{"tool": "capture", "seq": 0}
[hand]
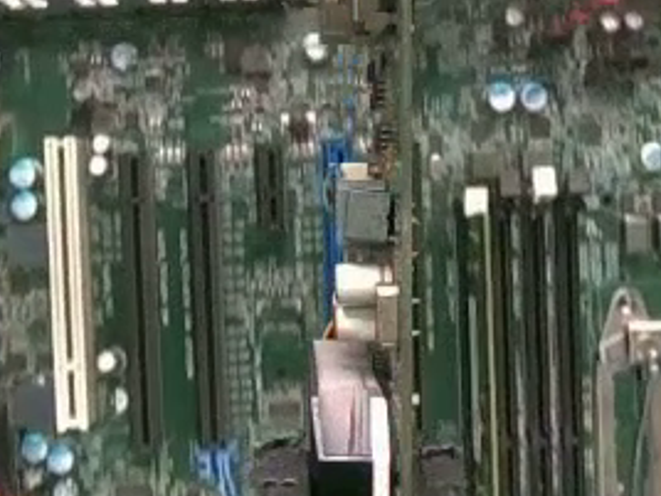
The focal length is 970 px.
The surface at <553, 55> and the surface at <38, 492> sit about 20.7cm from each other.
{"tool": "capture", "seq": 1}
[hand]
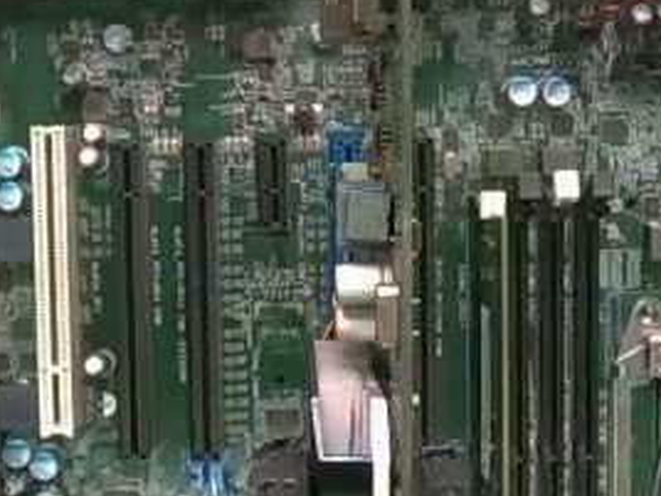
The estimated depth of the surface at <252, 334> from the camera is 28.2cm.
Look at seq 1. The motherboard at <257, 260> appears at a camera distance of 28.0cm.
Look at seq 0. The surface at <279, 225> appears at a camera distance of 29.2cm.
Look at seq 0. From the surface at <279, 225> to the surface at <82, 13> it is 8.8cm.
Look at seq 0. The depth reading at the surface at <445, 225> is 30.1cm.
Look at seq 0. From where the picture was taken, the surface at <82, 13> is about 29.0cm away.
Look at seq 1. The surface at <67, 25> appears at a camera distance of 27.1cm.
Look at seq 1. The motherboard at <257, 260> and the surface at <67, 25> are 8.6cm apart.
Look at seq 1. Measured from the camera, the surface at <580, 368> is 28.7cm away.
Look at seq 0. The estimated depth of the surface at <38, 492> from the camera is 29.8cm.
